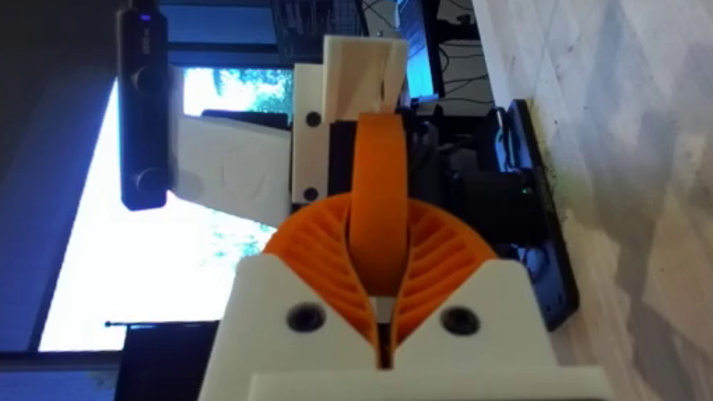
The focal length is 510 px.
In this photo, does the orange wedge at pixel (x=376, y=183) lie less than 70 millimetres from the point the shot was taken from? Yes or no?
No
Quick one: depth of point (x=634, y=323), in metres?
0.30 metres or so.
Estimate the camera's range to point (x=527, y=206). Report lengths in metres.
The depth is 0.41 metres.
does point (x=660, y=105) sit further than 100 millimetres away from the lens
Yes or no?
Yes
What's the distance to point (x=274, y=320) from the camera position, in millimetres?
Depth: 113 millimetres.
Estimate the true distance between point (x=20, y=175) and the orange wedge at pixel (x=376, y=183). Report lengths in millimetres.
Around 2828 millimetres, point to point.
